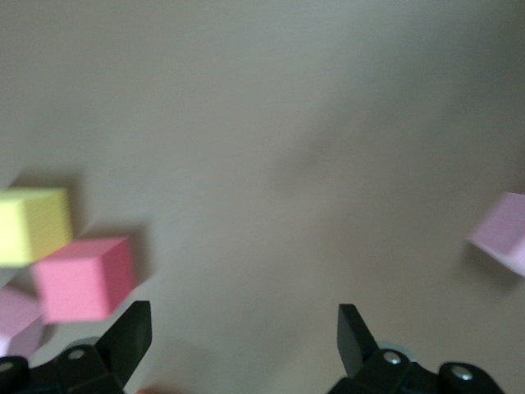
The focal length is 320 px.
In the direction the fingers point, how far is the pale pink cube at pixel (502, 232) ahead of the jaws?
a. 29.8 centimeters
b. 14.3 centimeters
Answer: b.
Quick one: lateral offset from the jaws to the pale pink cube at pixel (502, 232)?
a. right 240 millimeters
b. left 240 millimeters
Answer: a.
